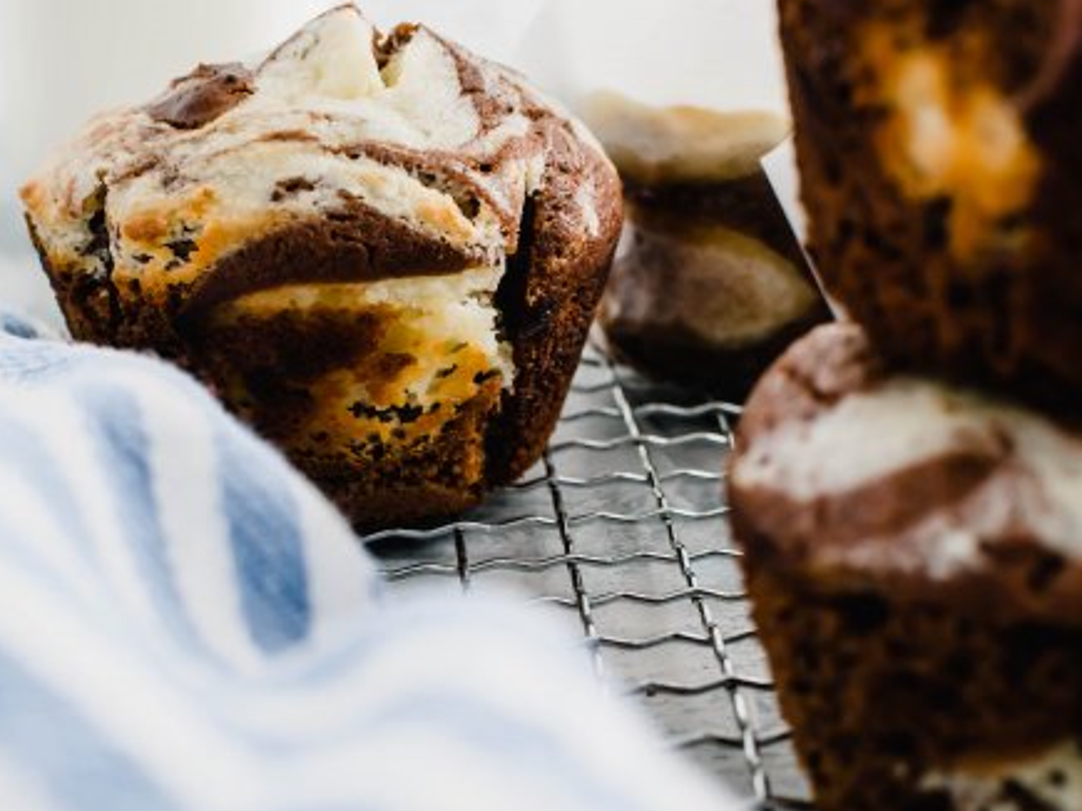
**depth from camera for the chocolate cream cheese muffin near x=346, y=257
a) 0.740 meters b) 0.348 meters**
b

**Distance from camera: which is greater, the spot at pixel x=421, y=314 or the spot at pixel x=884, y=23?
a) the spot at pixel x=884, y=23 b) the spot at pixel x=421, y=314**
b

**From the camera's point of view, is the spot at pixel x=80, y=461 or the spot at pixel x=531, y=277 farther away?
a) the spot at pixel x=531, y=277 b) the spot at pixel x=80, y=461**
a

